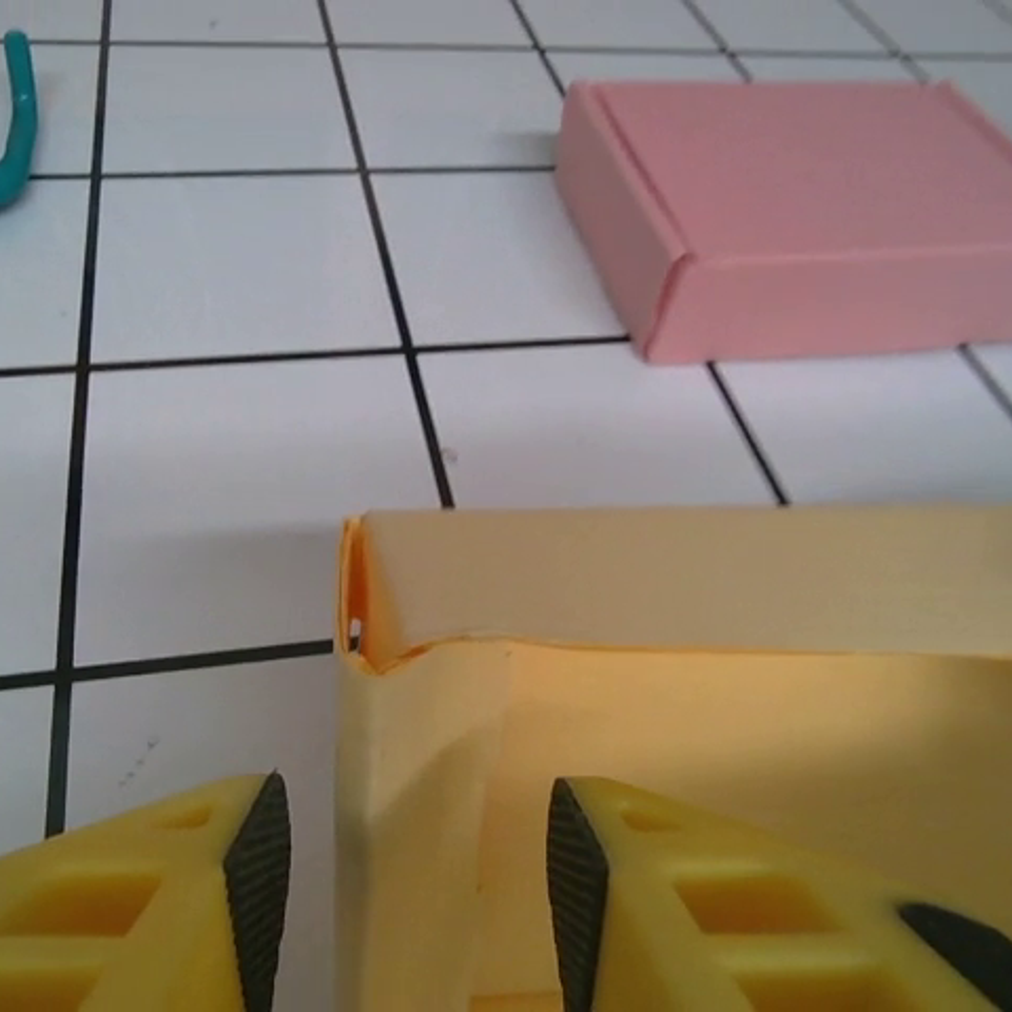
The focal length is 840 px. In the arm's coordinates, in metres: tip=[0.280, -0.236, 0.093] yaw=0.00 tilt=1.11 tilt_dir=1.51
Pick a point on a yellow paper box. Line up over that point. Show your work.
Yellow paper box: at (667, 620)
Going straight down, the gripper lands at: (362, 953)
Error right in the image ≈ 0.034 m
Error up in the image ≈ 0.026 m
Image right, in the arm's axes = (cos(yaw), sin(yaw)) = (cos(0.00), sin(0.00)) = (1.000, 0.000)
Image up, in the arm's axes = (-sin(yaw), cos(yaw)) = (0.000, 1.000)
Move = error right × image right + error up × image up = 0.034 × (1.000, 0.000) + 0.026 × (0.000, 1.000) = (0.034, 0.026) m
New position = tip + move = (0.280, -0.236) + (0.034, 0.026) = (0.314, -0.210) m
Length of the move = √(0.034² + 0.026²) = 0.043 m
Lined up before the move (within 0.02 m)? 0.043 ≥ 0.02, so no
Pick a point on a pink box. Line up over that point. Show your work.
Pink box: at (779, 220)
Going straight down, the gripper lands at: (362, 953)
Error right in the image ≈ 0.119 m
Error up in the image ≈ 0.198 m
Image right, in the arm's axes = (cos(yaw), sin(yaw)) = (cos(0.00), sin(0.00)) = (1.000, 0.000)
Image up, in the arm's axes = (-sin(yaw), cos(yaw)) = (0.000, 1.000)
Move = error right × image right + error up × image up = 0.119 × (1.000, 0.000) + 0.198 × (0.000, 1.000) = (0.119, 0.198) m
New position = tip + move = (0.280, -0.236) + (0.119, 0.198) = (0.399, -0.038) m
Length of the move = √(0.119² + 0.198²) = 0.231 m
Lined up before the move (within 0.02 m)? 0.231 ≥ 0.02, so no
